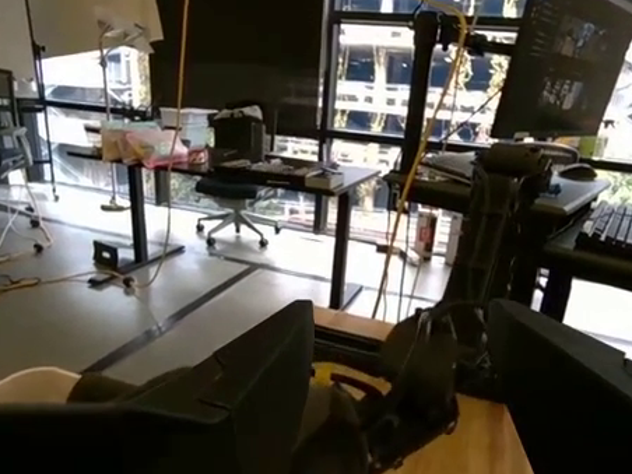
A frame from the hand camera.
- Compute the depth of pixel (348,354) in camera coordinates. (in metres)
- 0.805m
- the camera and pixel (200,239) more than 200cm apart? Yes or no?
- Yes
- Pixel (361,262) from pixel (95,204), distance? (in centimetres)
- 229.3cm
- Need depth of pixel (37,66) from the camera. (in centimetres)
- 392.0cm
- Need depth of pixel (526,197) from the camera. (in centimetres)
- 51.6cm
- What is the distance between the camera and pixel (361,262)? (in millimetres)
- 3105mm
